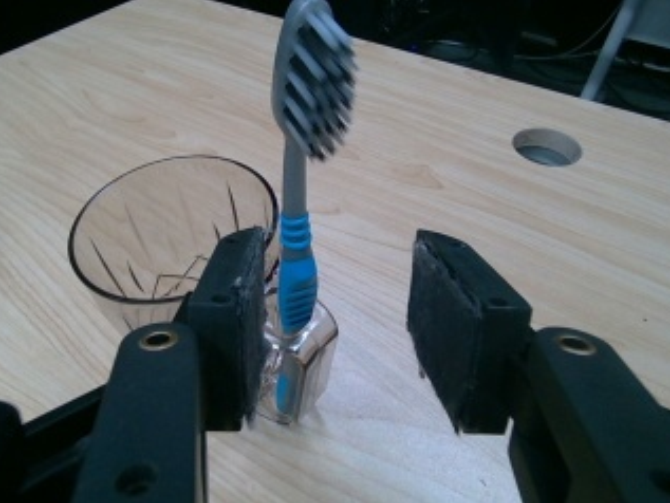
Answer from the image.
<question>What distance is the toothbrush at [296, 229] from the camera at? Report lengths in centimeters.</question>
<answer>12.5 cm</answer>
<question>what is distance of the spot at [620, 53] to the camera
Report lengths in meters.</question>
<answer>1.855 m</answer>
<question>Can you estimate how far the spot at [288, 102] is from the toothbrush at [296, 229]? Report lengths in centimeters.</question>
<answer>4.0 cm</answer>
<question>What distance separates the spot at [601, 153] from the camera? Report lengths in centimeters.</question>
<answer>36.2 cm</answer>
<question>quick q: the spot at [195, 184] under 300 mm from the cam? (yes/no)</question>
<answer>yes</answer>
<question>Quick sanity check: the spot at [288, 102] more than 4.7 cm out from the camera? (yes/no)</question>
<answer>yes</answer>
